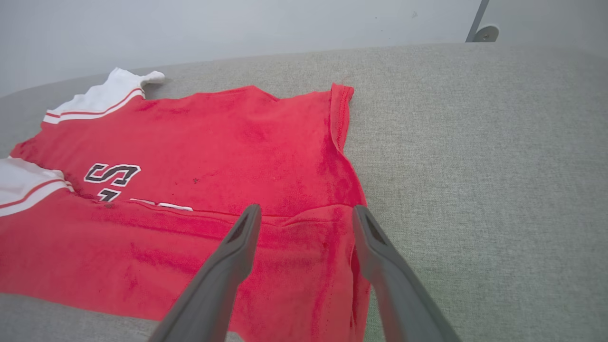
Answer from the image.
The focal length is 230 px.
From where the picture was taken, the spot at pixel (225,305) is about 6.8 cm away.
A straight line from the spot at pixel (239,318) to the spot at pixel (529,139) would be 26.7 cm long.
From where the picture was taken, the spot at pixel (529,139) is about 19.2 cm away.
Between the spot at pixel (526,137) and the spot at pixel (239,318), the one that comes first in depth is the spot at pixel (239,318).
